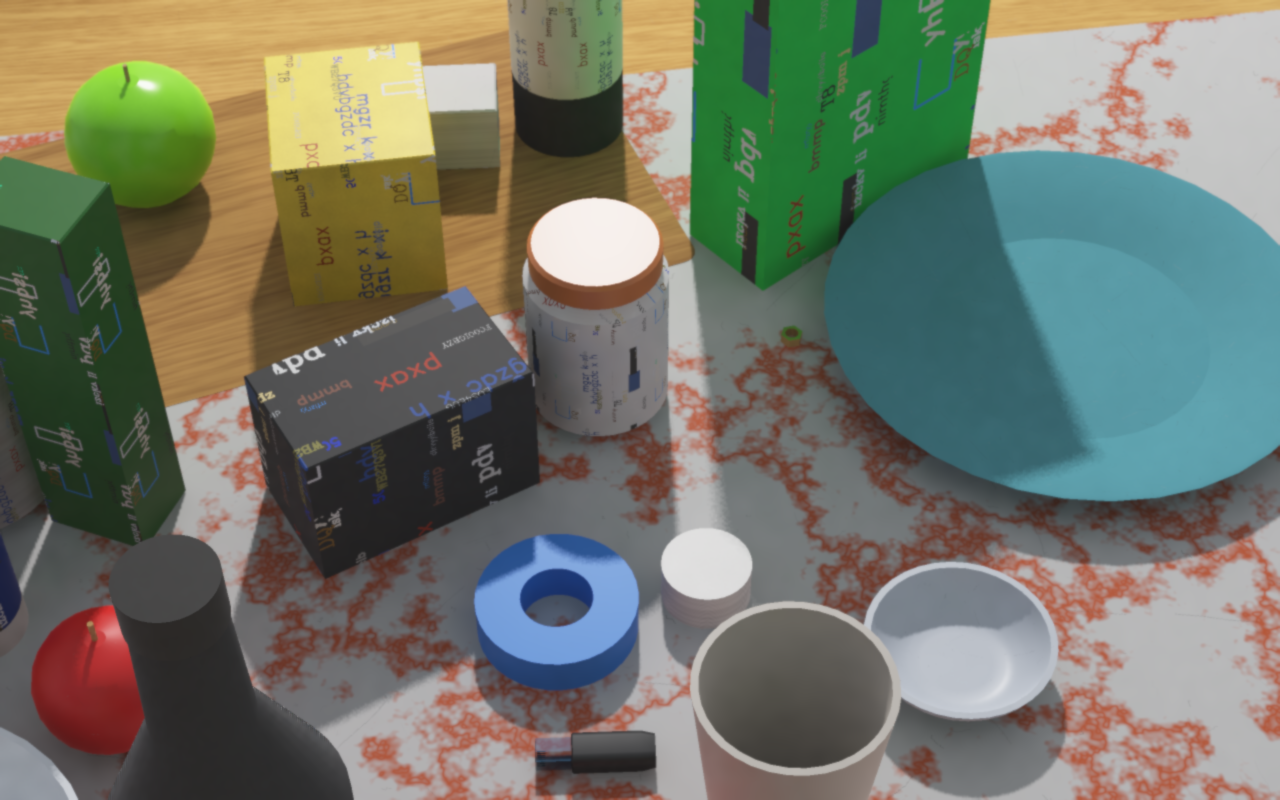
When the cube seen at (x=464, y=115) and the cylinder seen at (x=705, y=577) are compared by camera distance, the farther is the cube.
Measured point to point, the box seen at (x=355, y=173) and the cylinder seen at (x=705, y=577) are 263 millimeters apart.
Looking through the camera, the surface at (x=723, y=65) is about 993 millimeters away.
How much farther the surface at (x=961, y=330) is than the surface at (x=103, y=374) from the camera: 168 millimeters.
